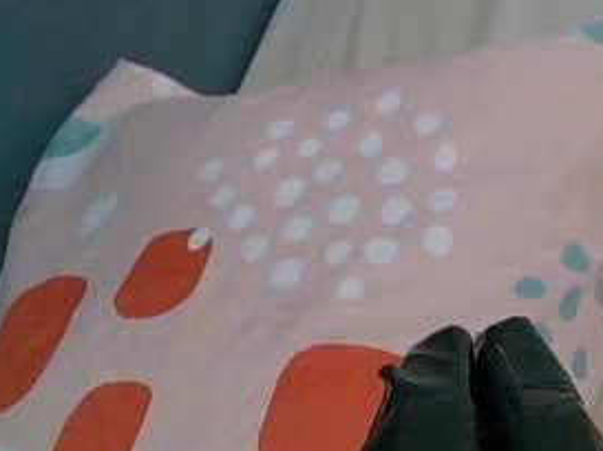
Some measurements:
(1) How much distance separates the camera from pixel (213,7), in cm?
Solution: ~76.3 cm.
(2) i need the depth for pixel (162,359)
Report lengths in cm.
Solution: ~35.9 cm.
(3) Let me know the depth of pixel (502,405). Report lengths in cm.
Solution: ~8.1 cm.
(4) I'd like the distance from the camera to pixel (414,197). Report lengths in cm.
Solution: ~37.7 cm.
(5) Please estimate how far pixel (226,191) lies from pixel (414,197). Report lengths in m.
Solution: ~0.088 m.
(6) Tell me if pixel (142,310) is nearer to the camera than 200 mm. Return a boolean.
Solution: False
